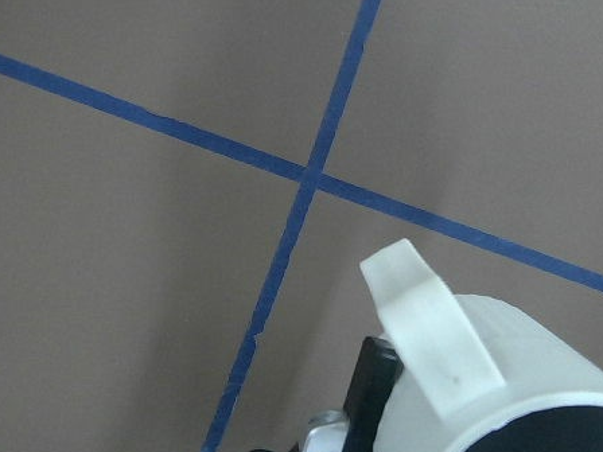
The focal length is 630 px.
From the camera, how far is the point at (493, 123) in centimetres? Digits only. 36
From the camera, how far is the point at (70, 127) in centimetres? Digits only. 36
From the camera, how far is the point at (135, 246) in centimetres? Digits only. 37
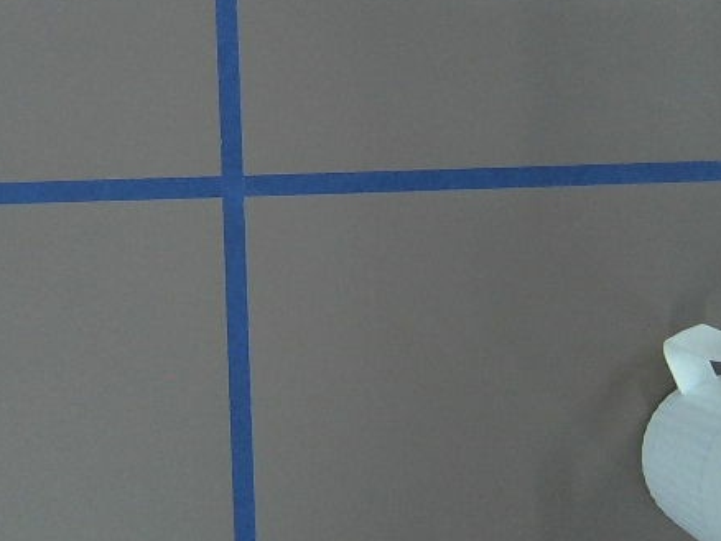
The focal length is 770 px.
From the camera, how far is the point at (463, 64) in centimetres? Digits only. 36
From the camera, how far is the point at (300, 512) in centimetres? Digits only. 36
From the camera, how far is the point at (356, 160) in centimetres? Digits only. 36
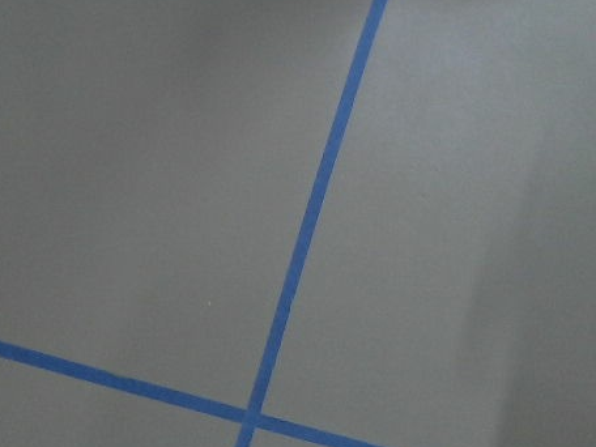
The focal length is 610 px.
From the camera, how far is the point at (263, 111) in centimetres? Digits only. 42
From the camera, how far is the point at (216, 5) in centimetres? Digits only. 42
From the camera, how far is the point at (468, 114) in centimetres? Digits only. 45
